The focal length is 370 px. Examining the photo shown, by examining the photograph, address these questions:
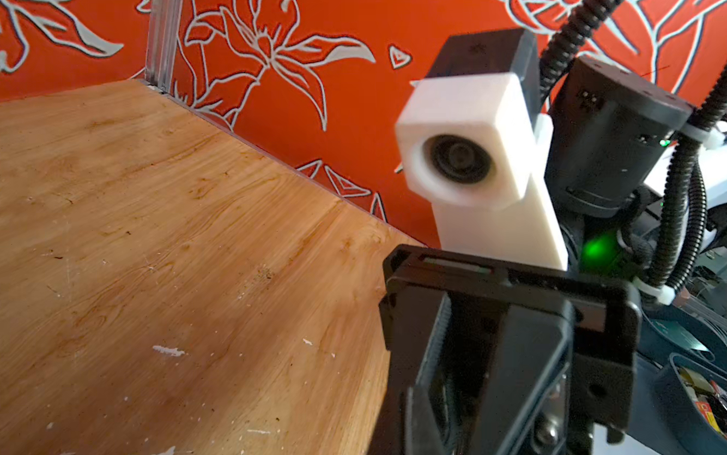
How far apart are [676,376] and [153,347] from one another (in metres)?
0.76

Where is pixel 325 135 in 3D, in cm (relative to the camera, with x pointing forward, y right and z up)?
(74.1, -7.2, 17.6)

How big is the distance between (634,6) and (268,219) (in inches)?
24.42

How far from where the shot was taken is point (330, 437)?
1.274 feet

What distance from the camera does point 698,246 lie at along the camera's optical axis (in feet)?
0.54

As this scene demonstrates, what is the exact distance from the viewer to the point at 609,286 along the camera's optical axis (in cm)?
12.3

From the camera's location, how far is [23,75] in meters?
0.58

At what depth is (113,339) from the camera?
0.39m

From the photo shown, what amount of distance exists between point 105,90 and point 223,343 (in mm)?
503

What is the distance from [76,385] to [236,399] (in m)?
0.13

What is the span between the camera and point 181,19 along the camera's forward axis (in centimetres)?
73.0

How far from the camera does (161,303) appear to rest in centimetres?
42.7

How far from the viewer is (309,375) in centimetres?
42.7

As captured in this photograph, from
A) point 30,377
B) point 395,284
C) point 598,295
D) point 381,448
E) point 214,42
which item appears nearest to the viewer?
point 381,448

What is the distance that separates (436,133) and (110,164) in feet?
1.90

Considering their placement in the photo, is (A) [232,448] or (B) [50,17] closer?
(A) [232,448]

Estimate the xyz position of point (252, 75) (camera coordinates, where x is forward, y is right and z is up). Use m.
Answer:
(0.736, -0.217, 0.284)

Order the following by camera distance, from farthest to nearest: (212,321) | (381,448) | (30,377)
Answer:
(212,321), (30,377), (381,448)

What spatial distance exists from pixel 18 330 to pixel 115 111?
15.35 inches

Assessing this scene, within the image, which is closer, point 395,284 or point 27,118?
point 395,284

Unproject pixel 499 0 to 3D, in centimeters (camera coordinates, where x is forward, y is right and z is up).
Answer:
(53.2, 21.5, 33.4)

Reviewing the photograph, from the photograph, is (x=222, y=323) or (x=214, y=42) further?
(x=214, y=42)

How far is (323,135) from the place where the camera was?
2.434 ft
